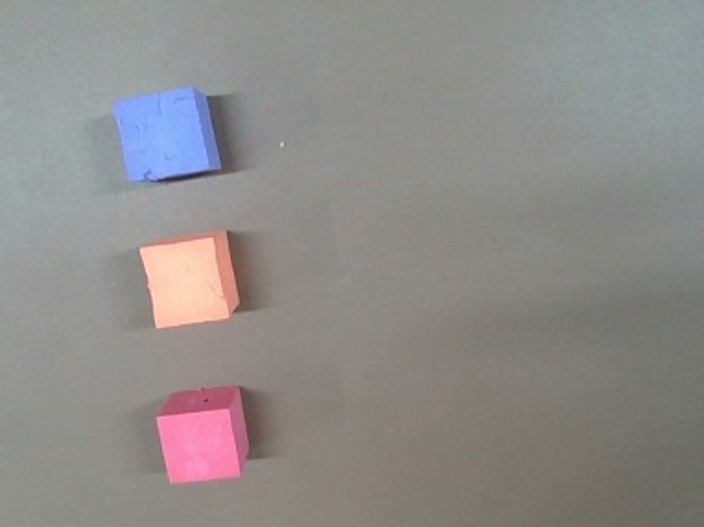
Could a parallel gripper set to 10cm close around the purple block at (166, 131)?
=> yep
Can you measure the orange block at (188, 269) to the purple block at (166, 131), in centimetres?
=> 10.1
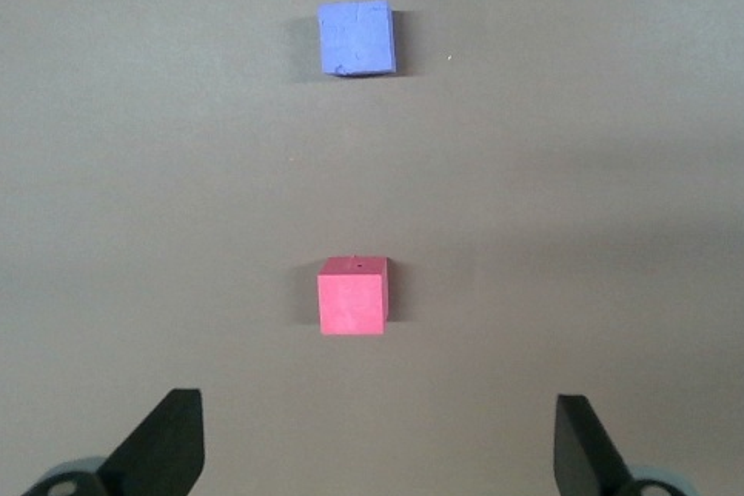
Could a parallel gripper set to 12cm close around the small reddish cube?
=> yep
Can you measure the small reddish cube at (353, 284) to the purple block at (356, 30), in centimetres?
=> 22.8
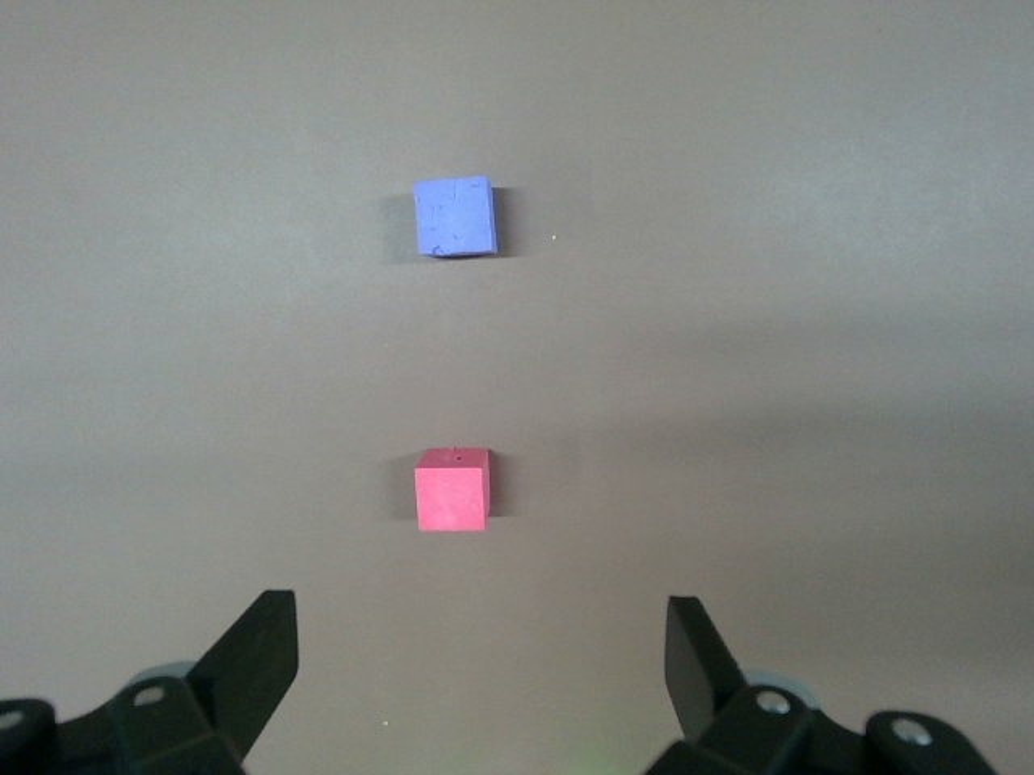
Can you measure the small reddish cube at (449, 475) to the purple block at (454, 205), in centimetres?
=> 22.8
